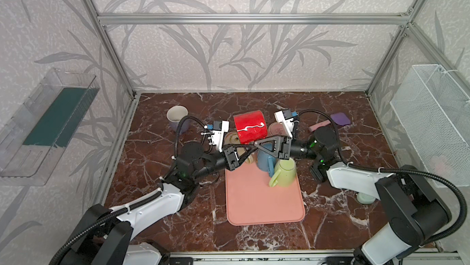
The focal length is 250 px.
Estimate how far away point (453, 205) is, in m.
0.804
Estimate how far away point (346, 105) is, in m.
1.196
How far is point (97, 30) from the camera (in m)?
0.978
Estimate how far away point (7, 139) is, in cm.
61.7
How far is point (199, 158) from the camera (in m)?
0.624
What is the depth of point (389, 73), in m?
1.140
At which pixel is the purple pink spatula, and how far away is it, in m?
(340, 118), 1.137 m
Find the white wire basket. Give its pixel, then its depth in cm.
(465, 151), 61.5 cm
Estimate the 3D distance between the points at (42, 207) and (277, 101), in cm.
95.0
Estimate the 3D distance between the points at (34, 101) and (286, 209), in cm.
83.5
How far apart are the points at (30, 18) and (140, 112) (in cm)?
55.2
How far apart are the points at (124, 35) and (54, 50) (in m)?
0.308
